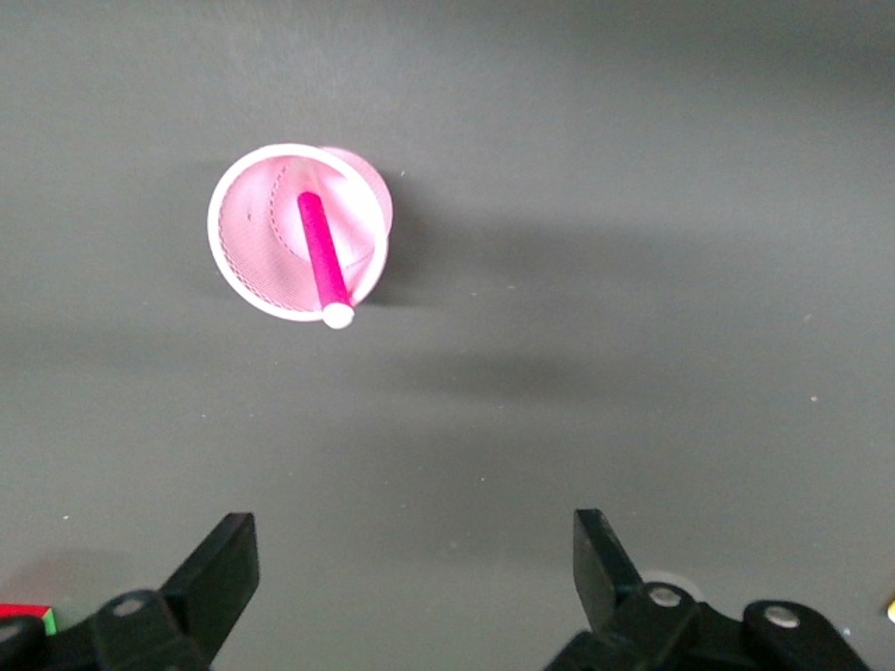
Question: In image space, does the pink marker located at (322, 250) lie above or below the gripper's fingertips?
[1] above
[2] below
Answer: [1]

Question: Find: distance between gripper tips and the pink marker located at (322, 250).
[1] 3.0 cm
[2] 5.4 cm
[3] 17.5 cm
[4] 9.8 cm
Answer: [3]

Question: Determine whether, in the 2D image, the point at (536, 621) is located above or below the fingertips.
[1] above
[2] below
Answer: [2]

